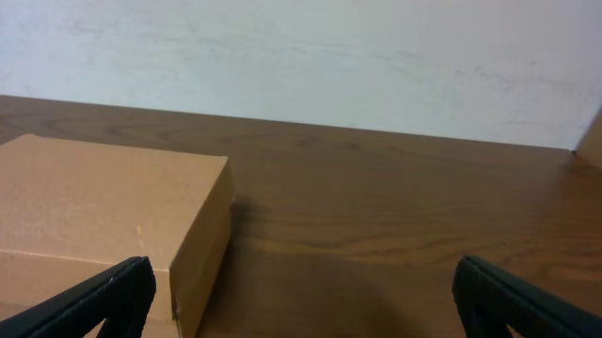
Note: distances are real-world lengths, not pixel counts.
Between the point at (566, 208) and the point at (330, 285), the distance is 39.2 centimeters.
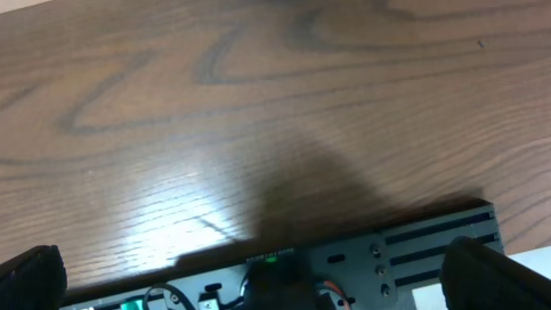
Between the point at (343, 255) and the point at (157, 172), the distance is 18.2 centimeters.
